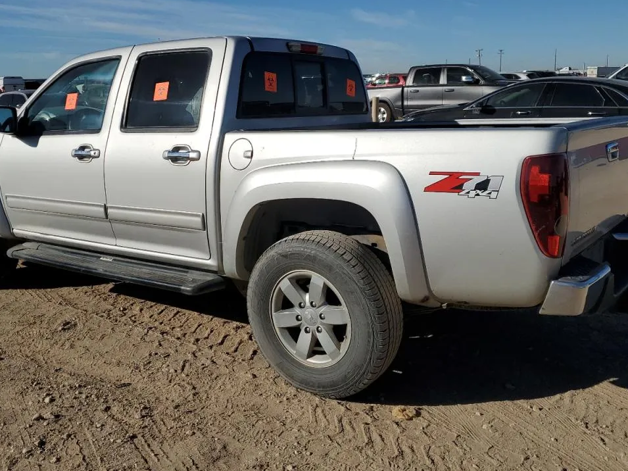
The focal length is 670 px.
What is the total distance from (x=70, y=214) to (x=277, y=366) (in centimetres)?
201

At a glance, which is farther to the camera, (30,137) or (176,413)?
(30,137)

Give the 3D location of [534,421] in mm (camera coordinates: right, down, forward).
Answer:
(1096, 921, 3379)

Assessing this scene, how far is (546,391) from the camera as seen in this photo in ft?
12.1

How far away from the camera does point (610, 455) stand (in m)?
3.07

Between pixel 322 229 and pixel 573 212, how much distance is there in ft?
4.59

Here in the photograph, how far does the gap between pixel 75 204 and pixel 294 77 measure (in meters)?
1.76

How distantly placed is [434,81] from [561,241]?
15419 millimetres

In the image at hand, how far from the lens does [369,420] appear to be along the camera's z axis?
3.40 metres

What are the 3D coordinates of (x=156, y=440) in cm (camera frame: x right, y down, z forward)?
(-75, 98, 321)

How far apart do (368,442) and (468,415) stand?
0.59 metres

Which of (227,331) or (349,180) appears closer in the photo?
(349,180)

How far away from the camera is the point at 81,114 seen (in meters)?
4.72

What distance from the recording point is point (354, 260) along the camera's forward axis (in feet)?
10.8

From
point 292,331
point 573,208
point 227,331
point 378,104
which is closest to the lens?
point 573,208

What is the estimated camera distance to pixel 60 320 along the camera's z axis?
15.8ft

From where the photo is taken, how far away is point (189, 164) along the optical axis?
12.9ft

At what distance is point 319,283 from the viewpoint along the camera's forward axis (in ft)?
11.3

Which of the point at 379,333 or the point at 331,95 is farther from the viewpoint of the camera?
the point at 331,95

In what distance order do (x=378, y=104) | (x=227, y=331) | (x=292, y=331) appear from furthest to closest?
(x=378, y=104)
(x=227, y=331)
(x=292, y=331)

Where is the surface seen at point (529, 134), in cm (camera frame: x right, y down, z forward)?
(93, -44, 290)

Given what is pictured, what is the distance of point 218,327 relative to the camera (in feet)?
15.3

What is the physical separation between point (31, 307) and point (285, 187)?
2675mm
